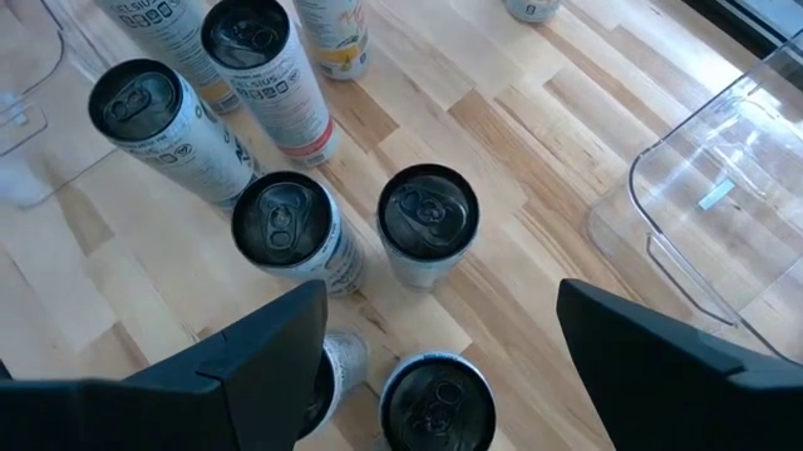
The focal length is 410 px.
1. how much left or right till im lined up with the white can seen at x=159, y=23
Measure in cm. Number only. Count right as positive.
-18.7
2. Would a move to the left bring the gripper in line with the soda can seen at x=291, y=232?
Yes.
3. Project the fingertip-to-white can seen at x=159, y=23 vector onto the approach axis: how long is it? Measure in cm. Number only.
22.1
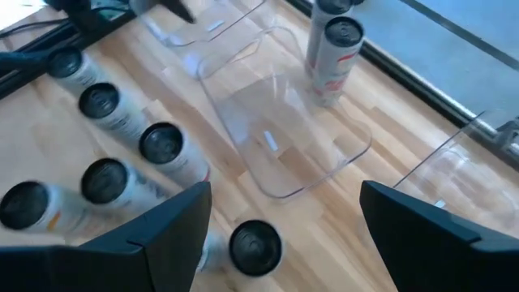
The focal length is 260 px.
4. how much left or right till im lined up with the soda can seen at x=168, y=149
Measure in cm. Number only. Use signs: + is right.
-12.2
5. Would a move to the left bring the gripper in line with the white can seen at x=42, y=208?
Yes.
6. Project the fingertip-to-white can seen at x=42, y=208 vector onto the approach axis: how long is it? Measure in cm. Number only.
14.3
